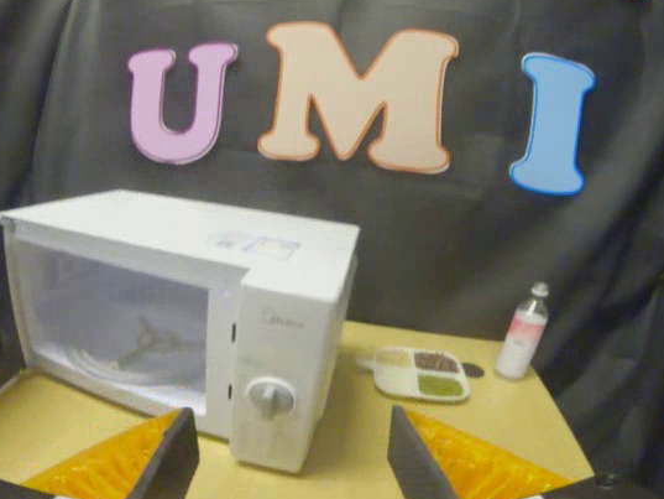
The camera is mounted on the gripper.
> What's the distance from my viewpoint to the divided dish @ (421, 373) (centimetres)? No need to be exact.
Depth: 60 cm.
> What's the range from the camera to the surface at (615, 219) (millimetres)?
651 mm.
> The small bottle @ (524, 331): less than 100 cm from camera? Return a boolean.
true
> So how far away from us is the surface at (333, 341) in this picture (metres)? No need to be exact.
Around 0.36 m.
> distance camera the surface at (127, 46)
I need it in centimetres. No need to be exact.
Roughly 71 cm.
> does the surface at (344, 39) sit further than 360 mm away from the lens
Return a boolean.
true
